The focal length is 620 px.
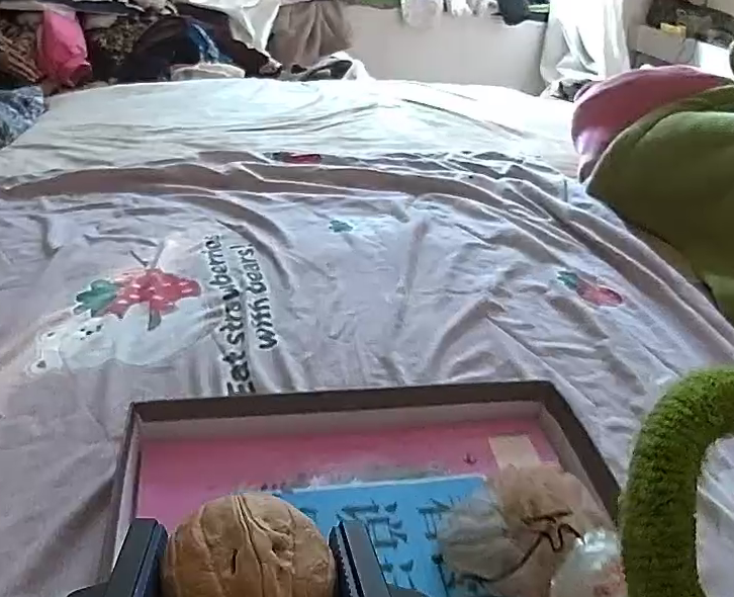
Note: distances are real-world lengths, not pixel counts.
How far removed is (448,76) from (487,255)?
238.6 centimetres

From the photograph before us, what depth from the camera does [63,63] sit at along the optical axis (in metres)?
1.476

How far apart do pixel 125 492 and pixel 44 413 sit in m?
0.118

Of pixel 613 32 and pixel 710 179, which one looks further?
pixel 613 32

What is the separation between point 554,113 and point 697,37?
6.136ft

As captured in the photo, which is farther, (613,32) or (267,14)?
(613,32)

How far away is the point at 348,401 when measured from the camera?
1.391ft

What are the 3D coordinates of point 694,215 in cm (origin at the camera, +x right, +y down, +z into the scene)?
(42.6, -11.7, 72.6)

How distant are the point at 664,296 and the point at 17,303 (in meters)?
0.654

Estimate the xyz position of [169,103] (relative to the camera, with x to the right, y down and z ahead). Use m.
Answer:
(-0.428, -0.450, 1.316)

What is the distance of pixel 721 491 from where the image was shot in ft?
1.297

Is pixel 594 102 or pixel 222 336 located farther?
pixel 594 102

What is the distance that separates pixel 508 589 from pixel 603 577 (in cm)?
6.3

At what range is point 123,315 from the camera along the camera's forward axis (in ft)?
1.711

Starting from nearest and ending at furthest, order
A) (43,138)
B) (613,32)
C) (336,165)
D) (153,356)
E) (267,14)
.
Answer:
(153,356) → (336,165) → (43,138) → (267,14) → (613,32)

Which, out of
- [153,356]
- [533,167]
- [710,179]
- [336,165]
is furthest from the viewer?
[533,167]

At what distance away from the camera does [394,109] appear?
1310mm

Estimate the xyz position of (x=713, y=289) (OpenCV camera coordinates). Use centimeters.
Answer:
(40.8, -2.2, 65.2)

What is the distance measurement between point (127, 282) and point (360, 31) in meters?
2.394

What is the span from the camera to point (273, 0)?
89.47 inches

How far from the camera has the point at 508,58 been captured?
9.299 feet

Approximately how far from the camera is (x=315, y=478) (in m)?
0.386

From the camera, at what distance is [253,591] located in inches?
3.56
